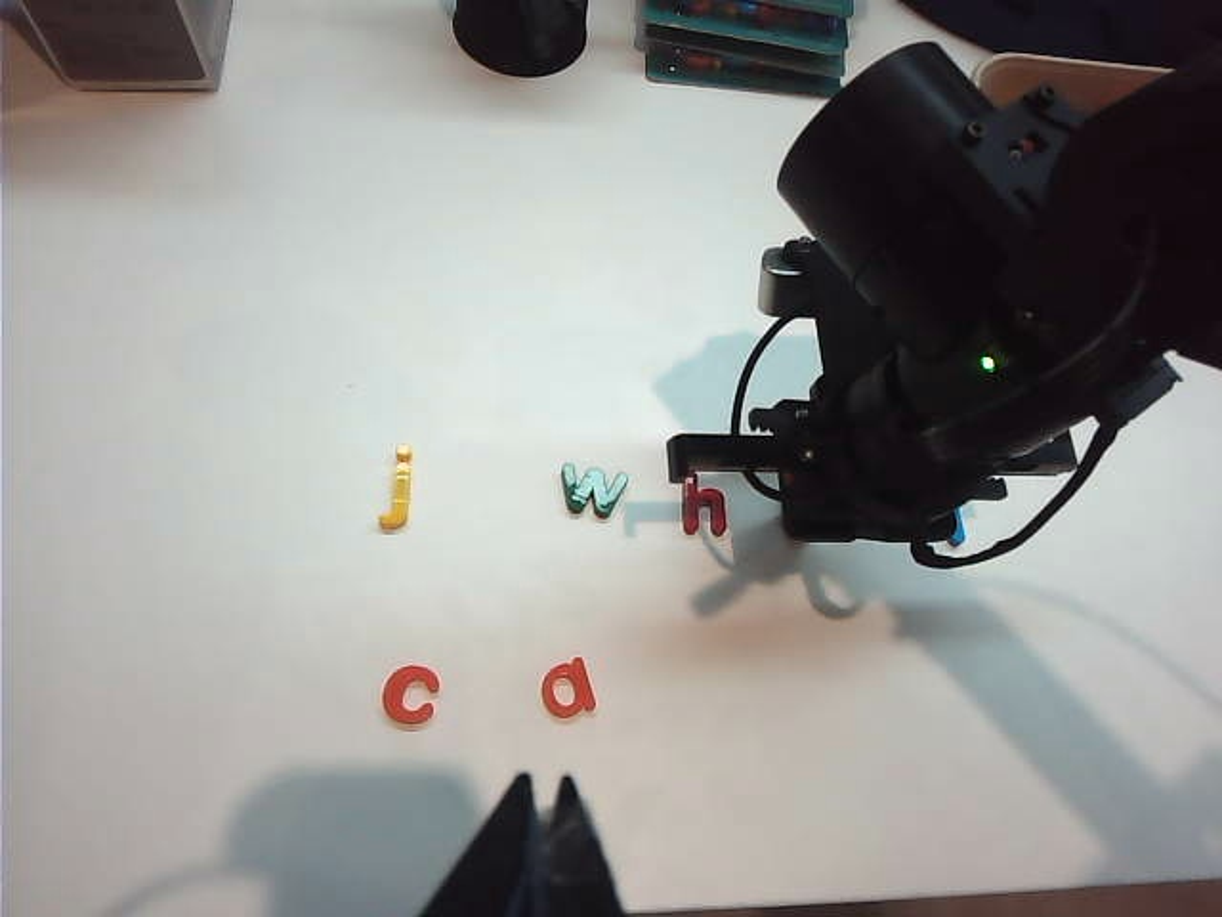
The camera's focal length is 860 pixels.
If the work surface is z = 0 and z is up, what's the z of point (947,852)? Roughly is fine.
approximately 0 inches
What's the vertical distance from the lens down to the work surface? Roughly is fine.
approximately 15 inches
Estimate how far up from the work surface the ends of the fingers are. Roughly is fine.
approximately 11 inches
